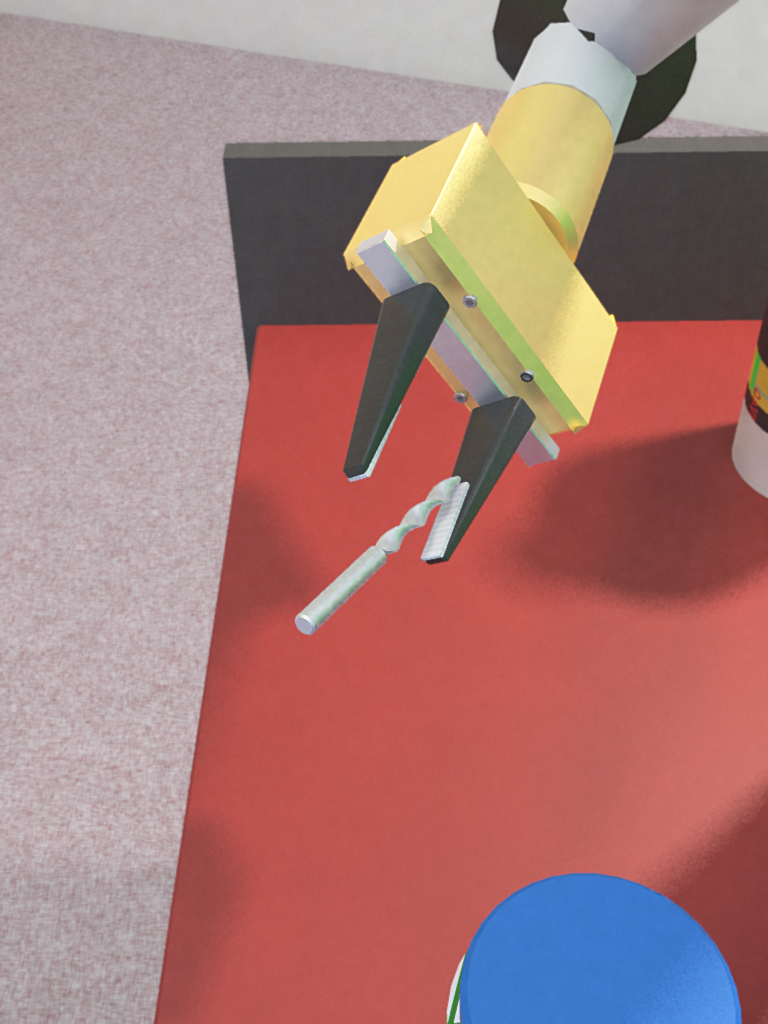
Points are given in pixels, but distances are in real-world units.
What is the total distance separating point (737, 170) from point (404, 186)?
40.6 cm

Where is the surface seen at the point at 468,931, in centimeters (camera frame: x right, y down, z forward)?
(3.4, 17.1, 48.7)

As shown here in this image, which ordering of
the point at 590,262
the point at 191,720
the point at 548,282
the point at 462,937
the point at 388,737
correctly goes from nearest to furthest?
the point at 548,282
the point at 462,937
the point at 388,737
the point at 590,262
the point at 191,720

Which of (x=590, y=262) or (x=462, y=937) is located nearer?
(x=462, y=937)

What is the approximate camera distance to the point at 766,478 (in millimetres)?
668

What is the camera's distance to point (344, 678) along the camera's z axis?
1.918 ft

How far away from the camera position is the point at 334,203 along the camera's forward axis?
0.746 meters

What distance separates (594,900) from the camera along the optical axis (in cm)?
36.7

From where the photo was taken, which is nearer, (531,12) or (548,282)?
(548,282)

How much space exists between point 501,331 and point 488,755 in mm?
235

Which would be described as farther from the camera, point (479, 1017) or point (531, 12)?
point (531, 12)

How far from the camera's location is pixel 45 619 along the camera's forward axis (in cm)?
187.9

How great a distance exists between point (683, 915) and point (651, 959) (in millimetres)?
18

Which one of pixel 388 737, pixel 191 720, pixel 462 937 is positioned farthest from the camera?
pixel 191 720

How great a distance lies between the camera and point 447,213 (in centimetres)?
37.2

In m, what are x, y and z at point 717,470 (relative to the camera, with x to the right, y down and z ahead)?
(0.193, -0.024, 0.692)

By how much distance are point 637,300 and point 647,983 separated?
20.95 inches

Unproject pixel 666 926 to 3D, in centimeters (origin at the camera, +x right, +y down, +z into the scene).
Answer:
(8.5, 12.5, 36.1)

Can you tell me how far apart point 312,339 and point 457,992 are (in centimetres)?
50.9

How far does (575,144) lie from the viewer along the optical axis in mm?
436

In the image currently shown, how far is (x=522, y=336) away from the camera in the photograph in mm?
391

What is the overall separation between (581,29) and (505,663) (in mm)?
290

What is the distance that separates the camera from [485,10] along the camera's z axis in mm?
3153
